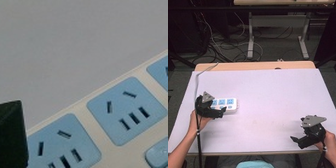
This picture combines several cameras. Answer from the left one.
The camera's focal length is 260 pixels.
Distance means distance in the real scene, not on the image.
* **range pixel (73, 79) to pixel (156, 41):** 7.3 centimetres
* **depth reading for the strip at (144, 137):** 12.9 centimetres
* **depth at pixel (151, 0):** 24.2 centimetres
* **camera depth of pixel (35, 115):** 18.9 centimetres
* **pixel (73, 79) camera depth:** 20.2 centimetres
